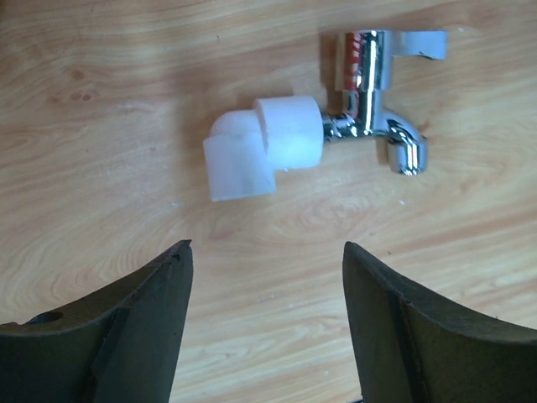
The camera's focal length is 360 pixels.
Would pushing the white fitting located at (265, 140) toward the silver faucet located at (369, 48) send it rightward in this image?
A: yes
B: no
A
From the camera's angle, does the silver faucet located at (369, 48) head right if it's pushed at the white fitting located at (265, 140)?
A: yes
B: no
B
